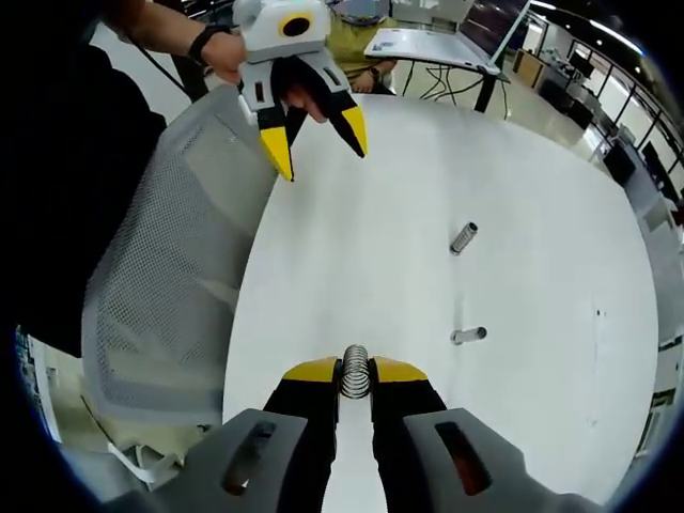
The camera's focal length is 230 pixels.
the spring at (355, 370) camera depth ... 0.110 metres.
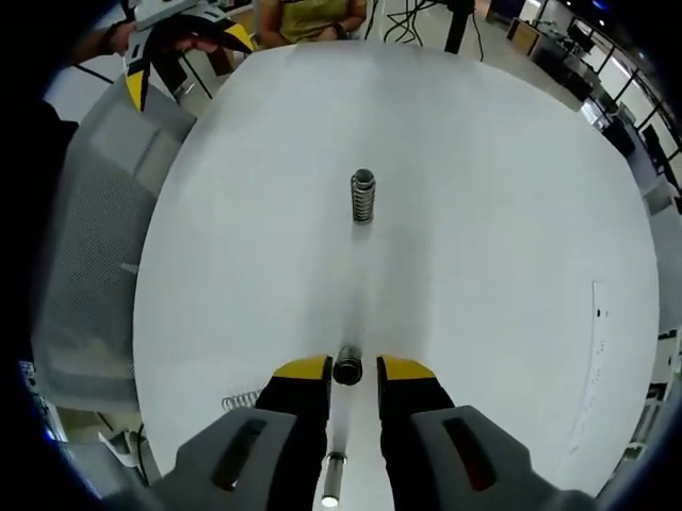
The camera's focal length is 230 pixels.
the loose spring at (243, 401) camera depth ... 0.147 metres.
